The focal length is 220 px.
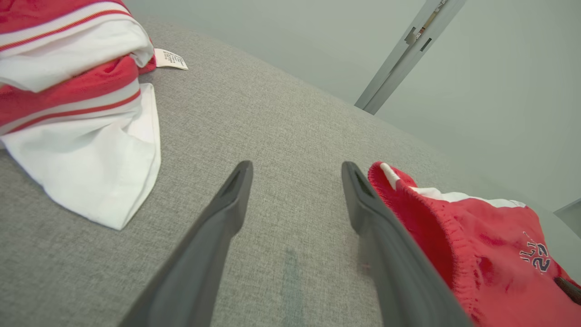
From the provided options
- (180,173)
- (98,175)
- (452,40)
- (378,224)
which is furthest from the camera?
(452,40)

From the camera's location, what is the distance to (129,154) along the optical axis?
0.14 meters

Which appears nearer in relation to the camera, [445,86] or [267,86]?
[267,86]

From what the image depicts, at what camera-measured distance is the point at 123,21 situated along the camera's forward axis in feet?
0.52

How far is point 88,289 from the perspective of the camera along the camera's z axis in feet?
0.33

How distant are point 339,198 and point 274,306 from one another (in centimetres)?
10.3

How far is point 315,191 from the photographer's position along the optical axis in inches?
7.55

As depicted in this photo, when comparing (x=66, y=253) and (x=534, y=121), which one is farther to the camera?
(x=534, y=121)

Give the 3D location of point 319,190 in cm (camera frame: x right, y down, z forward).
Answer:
(2.5, 2.9, 19.4)

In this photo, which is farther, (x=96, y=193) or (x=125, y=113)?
(x=125, y=113)

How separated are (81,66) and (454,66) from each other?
74.7cm

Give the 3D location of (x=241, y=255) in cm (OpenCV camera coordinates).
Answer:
(-3.0, 6.0, 13.6)

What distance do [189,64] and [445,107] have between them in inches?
27.77

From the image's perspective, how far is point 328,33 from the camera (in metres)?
0.57

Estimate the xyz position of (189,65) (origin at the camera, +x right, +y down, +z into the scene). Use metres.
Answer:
(-0.114, -0.105, 0.251)

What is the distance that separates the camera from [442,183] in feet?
0.98

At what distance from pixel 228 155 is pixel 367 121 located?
24.4cm

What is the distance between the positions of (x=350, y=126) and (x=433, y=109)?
0.51 m

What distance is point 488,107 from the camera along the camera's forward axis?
0.63 m

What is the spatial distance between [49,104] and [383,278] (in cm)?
18.2

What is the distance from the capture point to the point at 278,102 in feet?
0.88

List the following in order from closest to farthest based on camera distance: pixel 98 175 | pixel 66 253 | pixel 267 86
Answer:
pixel 66 253 < pixel 98 175 < pixel 267 86

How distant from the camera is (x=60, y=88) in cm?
11.8
